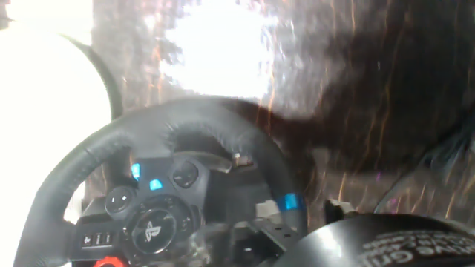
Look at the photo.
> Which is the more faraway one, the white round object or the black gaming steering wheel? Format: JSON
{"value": "white round object"}
